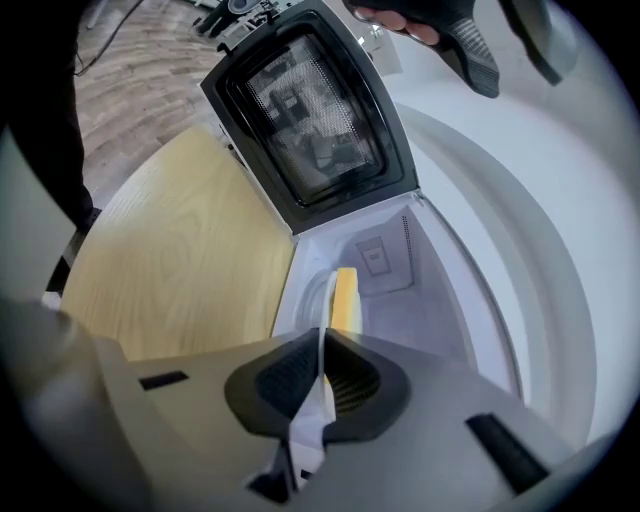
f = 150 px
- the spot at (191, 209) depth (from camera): 14 cm.
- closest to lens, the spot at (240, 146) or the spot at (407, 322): The spot at (240, 146).
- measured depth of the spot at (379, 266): 37 cm.
